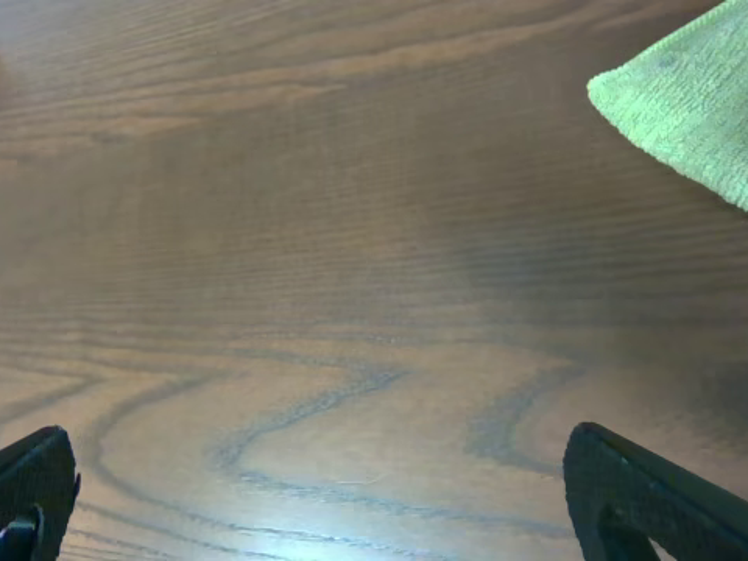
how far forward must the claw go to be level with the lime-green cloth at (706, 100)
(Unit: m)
0.16 meters
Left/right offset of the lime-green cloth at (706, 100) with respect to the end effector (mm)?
right 173 millimeters
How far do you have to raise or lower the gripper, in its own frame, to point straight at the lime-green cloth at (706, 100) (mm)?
up 51 millimeters
